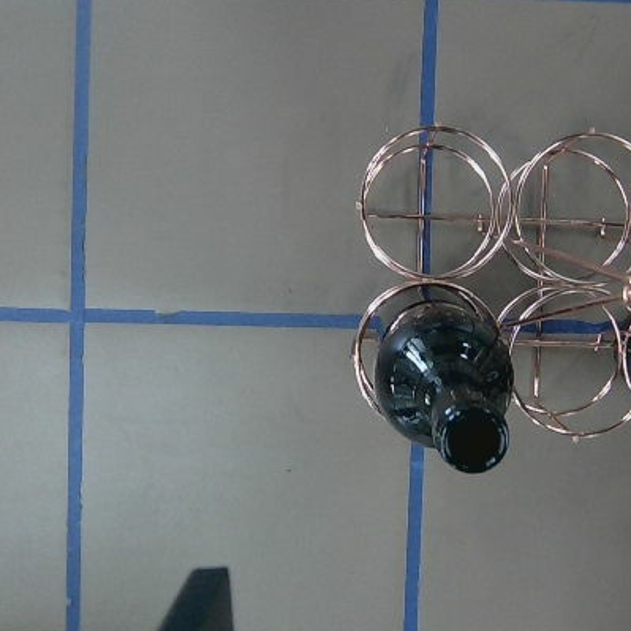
how far is the hand from the wine bottle seen at (443,370) at the finger tips
Use centimeters. Number only.
18.9
